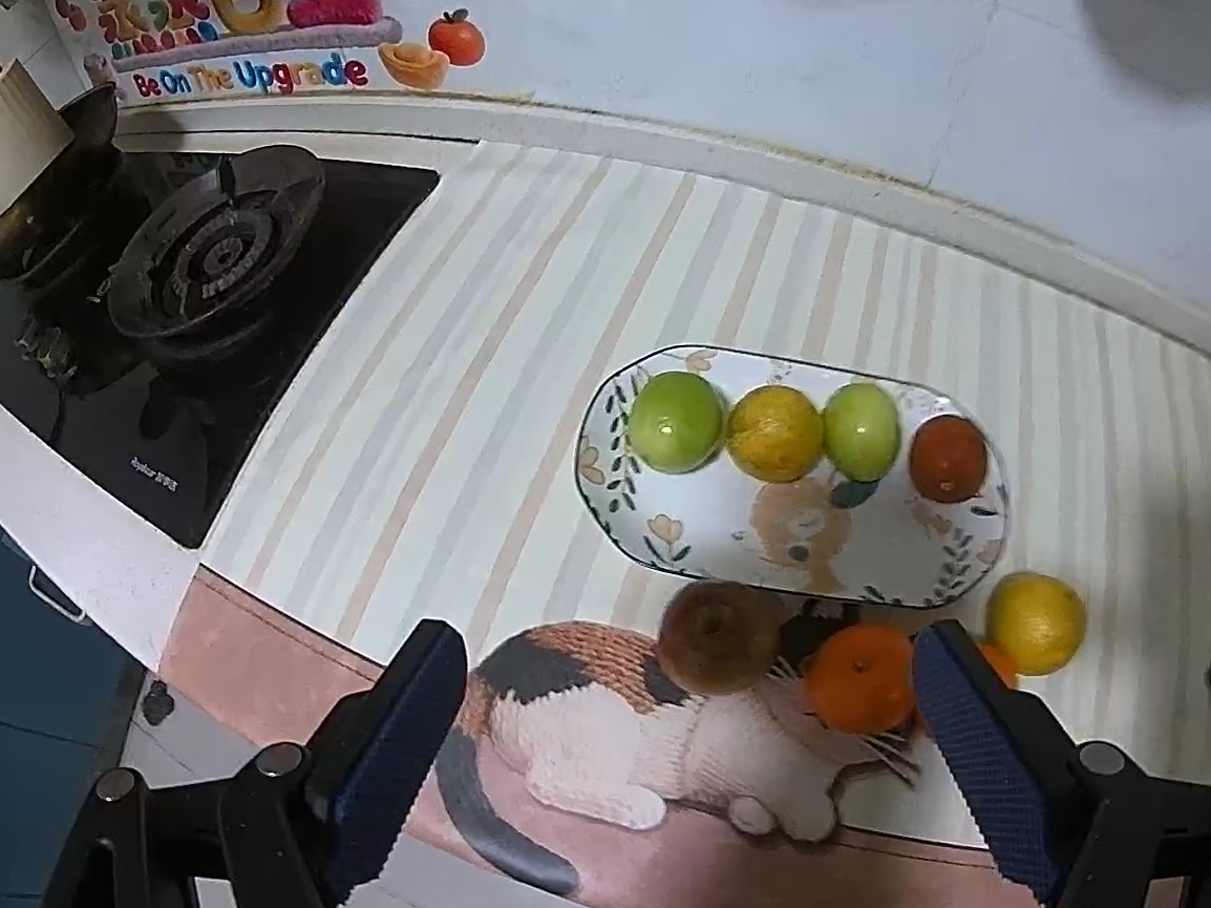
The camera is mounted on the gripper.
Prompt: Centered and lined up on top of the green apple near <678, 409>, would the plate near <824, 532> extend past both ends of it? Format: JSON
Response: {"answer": "yes"}

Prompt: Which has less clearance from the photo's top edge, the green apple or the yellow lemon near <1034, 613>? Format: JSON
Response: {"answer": "the green apple"}

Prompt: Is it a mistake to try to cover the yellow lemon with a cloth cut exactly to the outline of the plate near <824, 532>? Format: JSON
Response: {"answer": "no"}

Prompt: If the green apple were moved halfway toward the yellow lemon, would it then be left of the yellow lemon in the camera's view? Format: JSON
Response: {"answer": "yes"}

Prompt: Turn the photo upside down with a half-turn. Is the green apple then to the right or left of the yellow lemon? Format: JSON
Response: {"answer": "right"}

